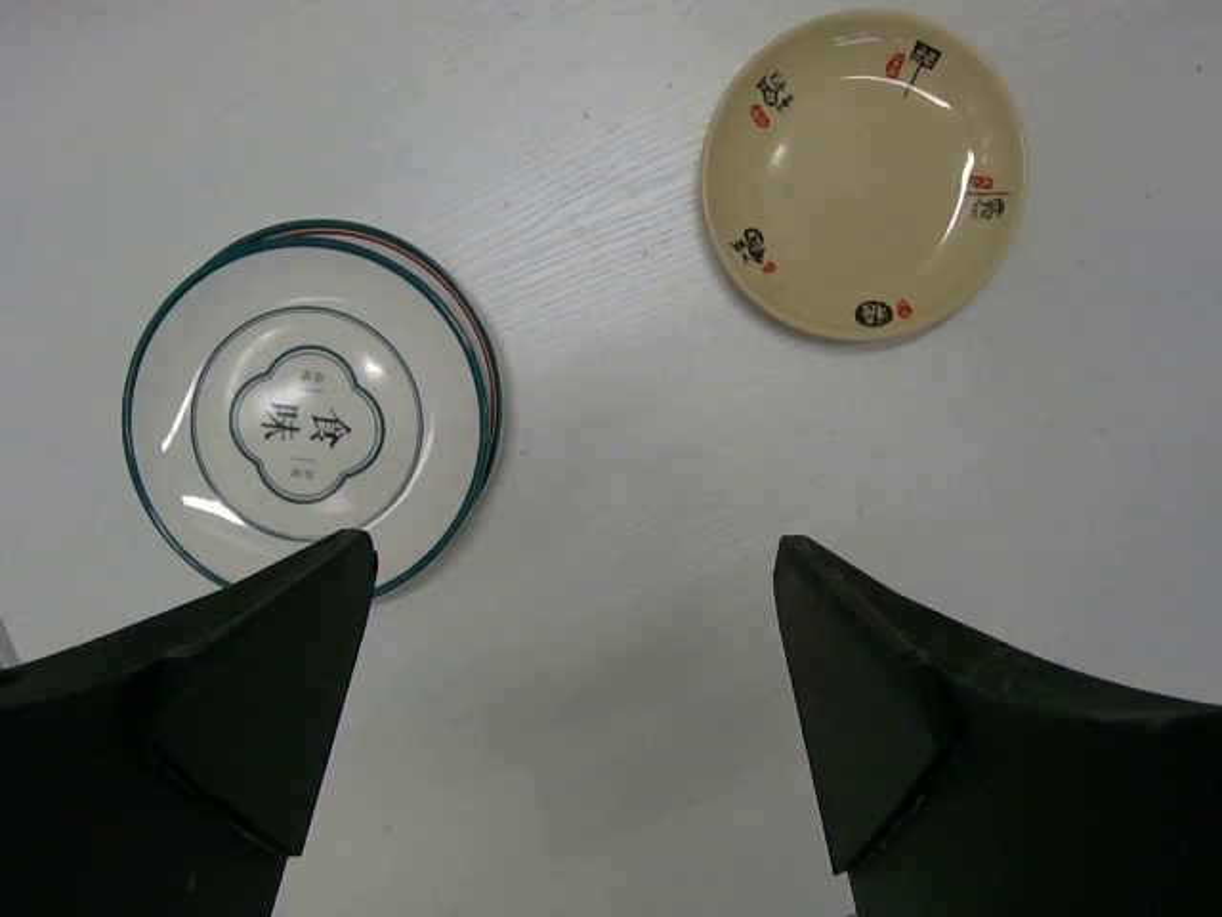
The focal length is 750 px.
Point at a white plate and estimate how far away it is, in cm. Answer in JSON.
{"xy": [308, 400], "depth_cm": 37.2}
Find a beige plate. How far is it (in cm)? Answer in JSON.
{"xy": [867, 151], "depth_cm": 36.1}
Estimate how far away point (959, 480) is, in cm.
37.3
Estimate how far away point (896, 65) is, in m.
0.355
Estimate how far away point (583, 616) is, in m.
0.386
